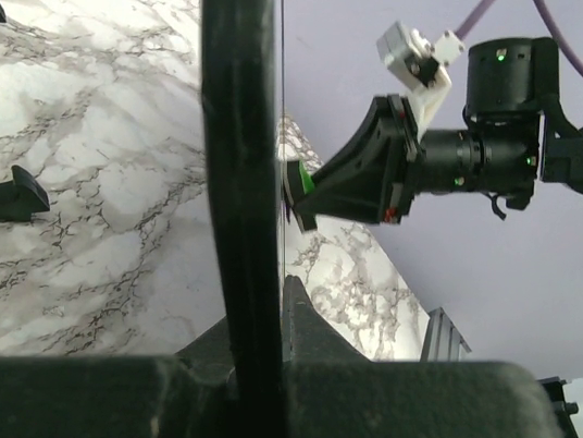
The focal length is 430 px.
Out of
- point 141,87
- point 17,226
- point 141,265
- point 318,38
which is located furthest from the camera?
point 318,38

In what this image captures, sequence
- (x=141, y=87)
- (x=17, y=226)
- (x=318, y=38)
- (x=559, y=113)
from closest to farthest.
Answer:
(x=17, y=226)
(x=559, y=113)
(x=141, y=87)
(x=318, y=38)

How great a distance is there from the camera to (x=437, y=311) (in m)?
0.684

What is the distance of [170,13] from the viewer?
535 mm

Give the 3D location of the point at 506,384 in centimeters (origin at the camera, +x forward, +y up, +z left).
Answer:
(3.3, -1.3, -1.7)

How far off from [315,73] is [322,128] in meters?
0.084

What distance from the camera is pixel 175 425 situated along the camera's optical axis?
0.034 metres

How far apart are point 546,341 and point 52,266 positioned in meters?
0.692

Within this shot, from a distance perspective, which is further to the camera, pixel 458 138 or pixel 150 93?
pixel 150 93

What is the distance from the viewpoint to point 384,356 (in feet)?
1.580

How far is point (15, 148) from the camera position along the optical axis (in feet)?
0.868

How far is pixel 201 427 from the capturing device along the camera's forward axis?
0.140ft

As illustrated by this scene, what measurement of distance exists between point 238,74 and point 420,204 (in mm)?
653

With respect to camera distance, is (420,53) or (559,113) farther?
(559,113)

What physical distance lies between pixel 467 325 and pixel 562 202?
24.0 cm

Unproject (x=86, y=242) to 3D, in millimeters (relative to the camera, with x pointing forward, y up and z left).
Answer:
(267, -15, 128)

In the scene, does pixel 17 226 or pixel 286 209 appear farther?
pixel 286 209

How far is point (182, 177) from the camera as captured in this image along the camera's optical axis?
377 mm

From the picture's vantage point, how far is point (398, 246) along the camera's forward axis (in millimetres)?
694

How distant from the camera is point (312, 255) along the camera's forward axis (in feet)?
1.578

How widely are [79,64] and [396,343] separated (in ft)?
1.470

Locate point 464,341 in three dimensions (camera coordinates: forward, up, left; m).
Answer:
(0.695, -0.204, -0.289)

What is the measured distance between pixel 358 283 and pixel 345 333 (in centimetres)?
10.0
